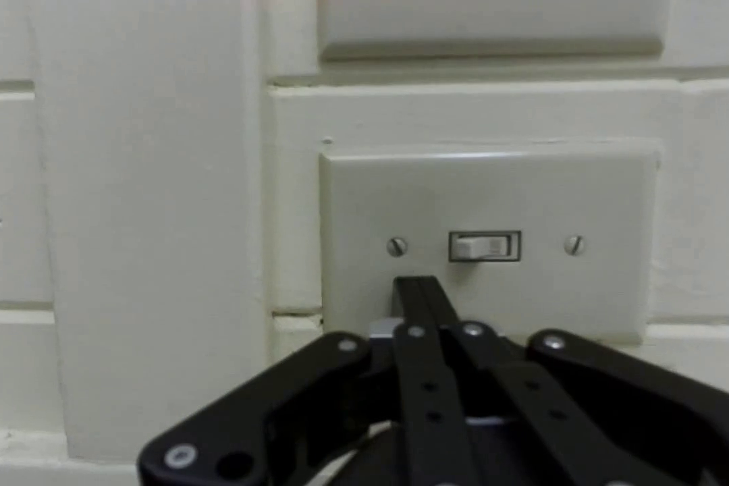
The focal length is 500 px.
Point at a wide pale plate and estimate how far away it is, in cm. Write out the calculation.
Pixel: (543, 192)
Opposite edges: (322, 242), (649, 242)
Span in pixels = 649 - 322 = 327 px
Actual span ~ 11.0 cm
Depth = focal length * actual span / span in pixels = 500 * 11.0 / 327 = 16.8 cm
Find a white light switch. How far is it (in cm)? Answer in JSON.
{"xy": [480, 246], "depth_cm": 16.7}
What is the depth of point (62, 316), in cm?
17.3
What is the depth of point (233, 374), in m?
0.172
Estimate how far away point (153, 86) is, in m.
0.159
